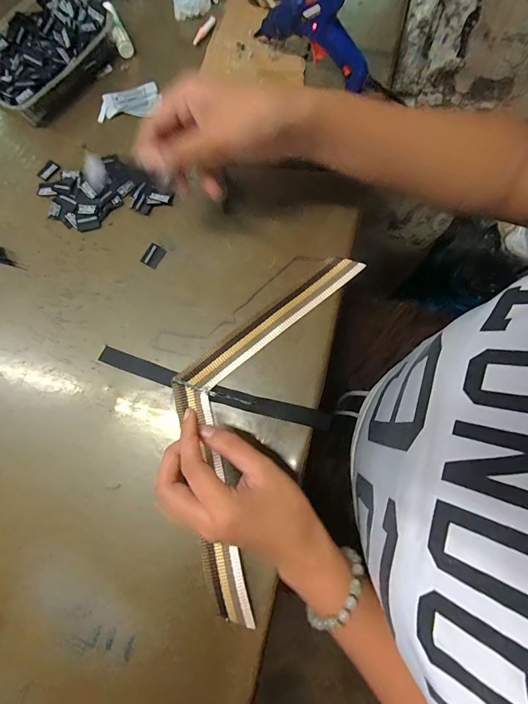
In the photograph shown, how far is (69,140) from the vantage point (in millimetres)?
412

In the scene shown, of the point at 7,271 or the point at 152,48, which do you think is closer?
the point at 7,271

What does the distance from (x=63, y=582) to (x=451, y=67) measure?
0.688m

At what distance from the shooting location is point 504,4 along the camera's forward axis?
360mm

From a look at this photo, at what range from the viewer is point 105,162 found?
15.57 inches

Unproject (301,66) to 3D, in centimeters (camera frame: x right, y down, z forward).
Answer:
(4.4, -33.7, 41.2)

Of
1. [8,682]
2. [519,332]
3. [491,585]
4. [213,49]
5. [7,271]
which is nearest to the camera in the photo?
[491,585]

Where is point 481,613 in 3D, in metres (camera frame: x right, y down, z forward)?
(0.098, 0.118, 0.171)

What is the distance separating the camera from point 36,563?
0.315 m

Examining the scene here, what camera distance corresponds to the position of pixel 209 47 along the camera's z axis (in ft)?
1.399

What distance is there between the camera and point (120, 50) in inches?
16.82

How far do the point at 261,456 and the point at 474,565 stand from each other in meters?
0.139

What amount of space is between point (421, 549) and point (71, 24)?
62.3cm

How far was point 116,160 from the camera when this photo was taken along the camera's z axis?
40.0 centimetres

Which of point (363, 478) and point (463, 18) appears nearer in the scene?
point (363, 478)

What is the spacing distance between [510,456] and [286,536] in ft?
0.509

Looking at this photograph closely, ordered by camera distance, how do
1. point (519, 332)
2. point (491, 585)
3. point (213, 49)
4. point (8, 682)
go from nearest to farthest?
point (491, 585)
point (519, 332)
point (8, 682)
point (213, 49)

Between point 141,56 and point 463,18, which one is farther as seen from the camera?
point 141,56

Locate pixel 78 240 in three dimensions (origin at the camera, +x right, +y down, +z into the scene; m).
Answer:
(-0.201, -0.121, 0.380)

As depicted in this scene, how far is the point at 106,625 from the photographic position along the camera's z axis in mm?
306

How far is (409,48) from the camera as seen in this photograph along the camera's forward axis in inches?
19.10

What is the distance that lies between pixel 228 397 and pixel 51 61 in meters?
0.438

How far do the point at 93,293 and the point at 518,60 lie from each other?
0.543 m
